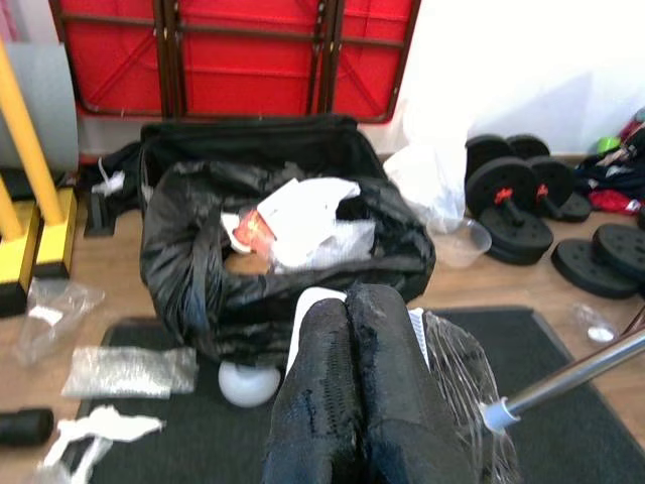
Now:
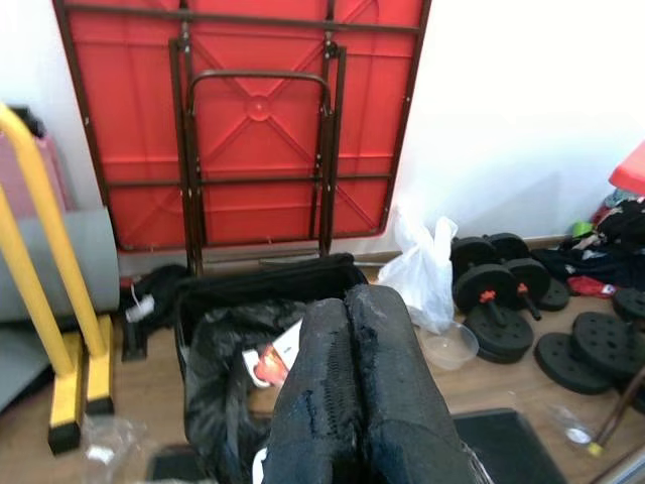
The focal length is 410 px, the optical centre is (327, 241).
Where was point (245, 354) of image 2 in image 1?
[223, 216]
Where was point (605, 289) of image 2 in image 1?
[629, 205]
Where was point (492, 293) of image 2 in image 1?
[509, 192]
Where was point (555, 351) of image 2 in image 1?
[576, 255]
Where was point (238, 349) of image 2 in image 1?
[215, 210]
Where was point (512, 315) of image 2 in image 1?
[530, 216]
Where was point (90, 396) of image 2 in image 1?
[40, 260]
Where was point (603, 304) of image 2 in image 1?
[626, 219]
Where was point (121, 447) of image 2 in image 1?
[72, 311]
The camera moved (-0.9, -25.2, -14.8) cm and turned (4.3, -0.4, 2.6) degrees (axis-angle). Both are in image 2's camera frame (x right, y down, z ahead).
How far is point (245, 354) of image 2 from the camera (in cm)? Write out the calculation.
Same point in image 1: (223, 216)
Lens distortion: small
Without the rotation = (223, 216) rotated by (-4.3, 0.4, -2.6) degrees = (226, 251)
Parallax in y = 251 - 354 = -103 px
Pixels from centre = 251 - 241 = 10 px
Depth = (focal length * move down - pixels from centre * move ahead) / parallax = (410 * (-25.2) - 10 * (-14.8)) / (-103) = (-10332 - (-148)) / (-103) = -10184 / (-103) = 98.9 cm
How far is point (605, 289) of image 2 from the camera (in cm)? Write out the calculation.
Same point in image 1: (629, 205)
Lens distortion: small
Without the rotation = (629, 205) rotated by (-4.3, 0.4, -2.6) degrees = (631, 222)
Parallax in y = 222 - 289 = -67 px
Pixels from centre = 222 - 241 = -19 px
Depth = (focal length * move down - pixels from centre * move ahead) / parallax = (410 * (-25.2) - (-19) * (-14.8)) / (-67) = (-10332 - 281.2) / (-67) = -10613.2 / (-67) = 158.4 cm
